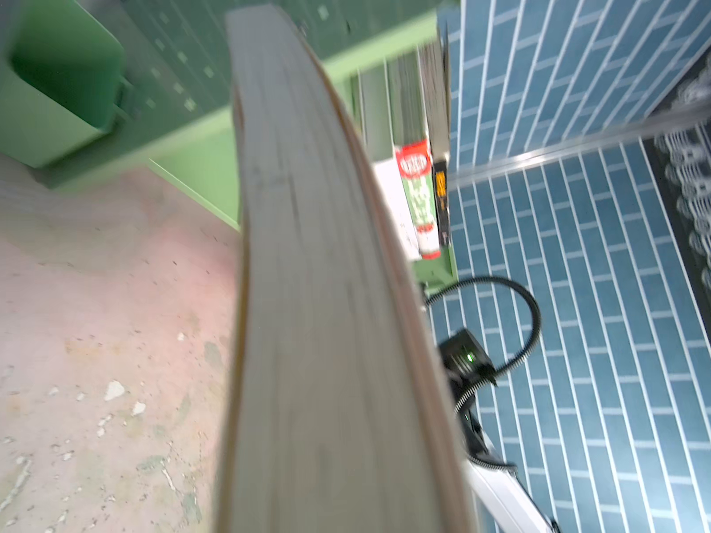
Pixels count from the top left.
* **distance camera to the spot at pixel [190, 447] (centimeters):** 35.4
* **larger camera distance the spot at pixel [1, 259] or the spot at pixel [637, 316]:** spot at pixel [637, 316]
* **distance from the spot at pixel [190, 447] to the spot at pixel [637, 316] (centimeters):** 94.0
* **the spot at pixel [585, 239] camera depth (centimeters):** 81.6
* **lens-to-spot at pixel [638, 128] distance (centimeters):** 82.7
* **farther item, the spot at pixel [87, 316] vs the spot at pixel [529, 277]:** spot at pixel [529, 277]
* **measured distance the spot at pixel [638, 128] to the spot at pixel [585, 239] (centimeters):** 26.7
